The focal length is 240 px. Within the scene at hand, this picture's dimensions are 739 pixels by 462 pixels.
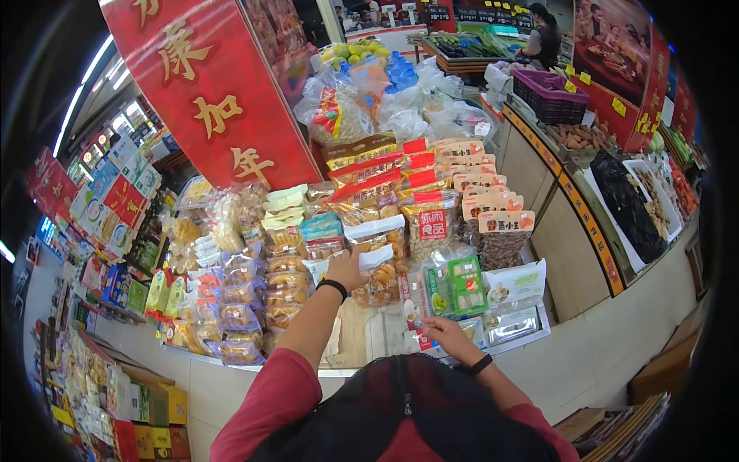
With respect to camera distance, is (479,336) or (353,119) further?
(353,119)

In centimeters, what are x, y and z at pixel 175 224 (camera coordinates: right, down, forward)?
(-80.6, -1.0, 82.8)

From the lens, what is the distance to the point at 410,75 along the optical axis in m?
1.164

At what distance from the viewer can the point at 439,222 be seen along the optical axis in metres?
0.687

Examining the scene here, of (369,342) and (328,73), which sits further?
(328,73)

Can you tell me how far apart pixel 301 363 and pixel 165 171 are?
10.303 ft

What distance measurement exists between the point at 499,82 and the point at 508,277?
148.0 centimetres

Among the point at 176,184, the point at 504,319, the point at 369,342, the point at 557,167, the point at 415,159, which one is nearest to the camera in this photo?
the point at 504,319

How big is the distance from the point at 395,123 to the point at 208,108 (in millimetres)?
702

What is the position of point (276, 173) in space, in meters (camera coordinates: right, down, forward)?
(-0.310, -0.211, 0.875)

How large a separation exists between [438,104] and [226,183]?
1.068 m

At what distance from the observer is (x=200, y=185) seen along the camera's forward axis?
39.58 inches

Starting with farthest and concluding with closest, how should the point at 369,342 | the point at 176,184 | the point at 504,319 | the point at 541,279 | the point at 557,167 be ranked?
the point at 176,184
the point at 557,167
the point at 369,342
the point at 504,319
the point at 541,279

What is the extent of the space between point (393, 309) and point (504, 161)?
1.510 m

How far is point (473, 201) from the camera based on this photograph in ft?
2.091

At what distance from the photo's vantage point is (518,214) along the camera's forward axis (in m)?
0.585

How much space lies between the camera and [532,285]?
19.65 inches

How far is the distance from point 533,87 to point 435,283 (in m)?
1.254

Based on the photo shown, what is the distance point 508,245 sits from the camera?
59.5 centimetres

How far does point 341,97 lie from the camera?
2.764ft

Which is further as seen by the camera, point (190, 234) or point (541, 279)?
point (190, 234)

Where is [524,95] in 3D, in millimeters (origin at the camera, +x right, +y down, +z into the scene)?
(1039, -814, 1013)

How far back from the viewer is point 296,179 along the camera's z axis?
90.4 centimetres
